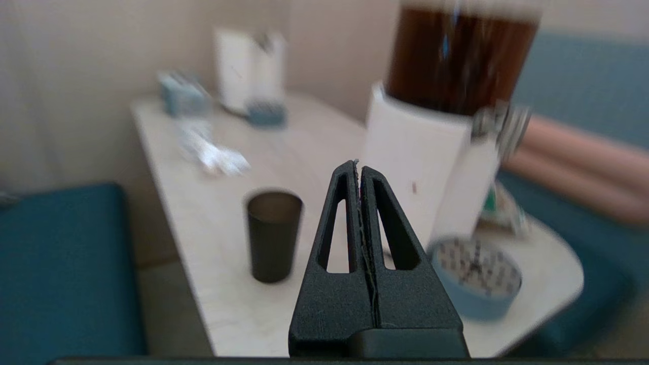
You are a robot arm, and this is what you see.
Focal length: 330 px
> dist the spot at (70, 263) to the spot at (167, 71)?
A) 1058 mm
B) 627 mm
B
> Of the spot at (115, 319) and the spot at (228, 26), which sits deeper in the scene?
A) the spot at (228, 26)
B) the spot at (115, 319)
A
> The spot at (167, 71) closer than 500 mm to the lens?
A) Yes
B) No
B
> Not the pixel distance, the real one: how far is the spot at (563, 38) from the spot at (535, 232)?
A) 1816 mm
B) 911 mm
B
